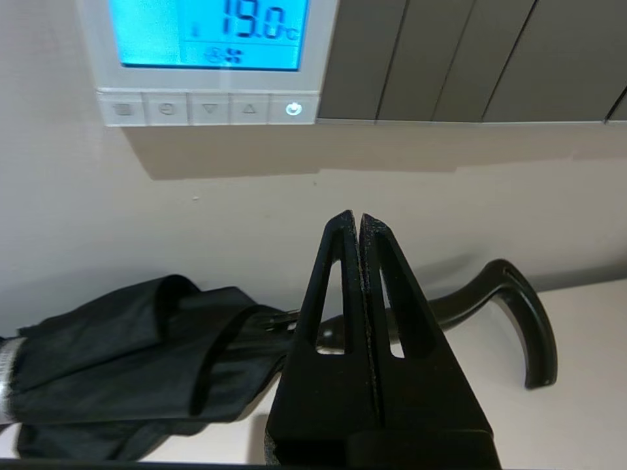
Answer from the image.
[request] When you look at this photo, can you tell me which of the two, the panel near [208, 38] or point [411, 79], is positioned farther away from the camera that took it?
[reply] Given the panel near [208, 38] and point [411, 79], the farther one from the lens is point [411, 79].
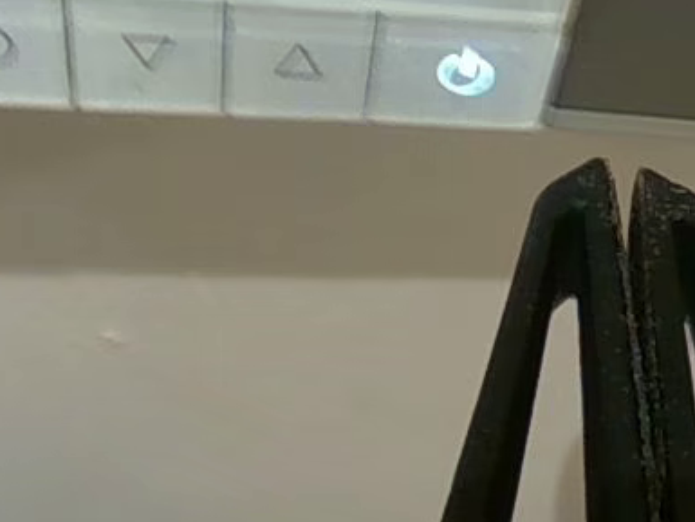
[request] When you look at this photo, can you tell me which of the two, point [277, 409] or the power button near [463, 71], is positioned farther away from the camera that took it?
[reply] Given point [277, 409] and the power button near [463, 71], the farther one from the lens is point [277, 409].
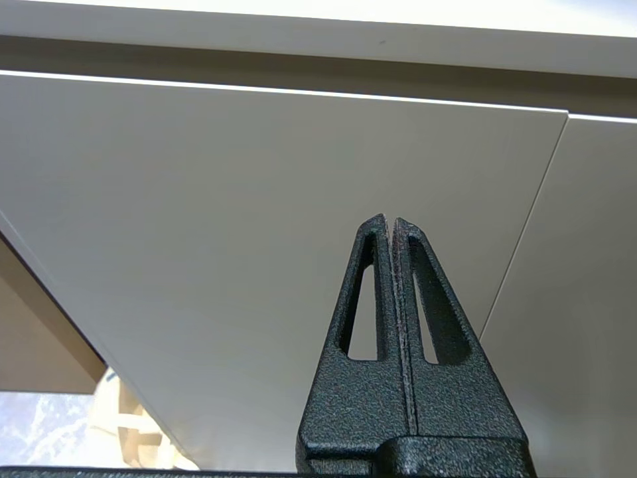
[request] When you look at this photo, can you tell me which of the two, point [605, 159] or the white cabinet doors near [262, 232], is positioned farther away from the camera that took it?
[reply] Given point [605, 159] and the white cabinet doors near [262, 232], the farther one from the lens is the white cabinet doors near [262, 232].
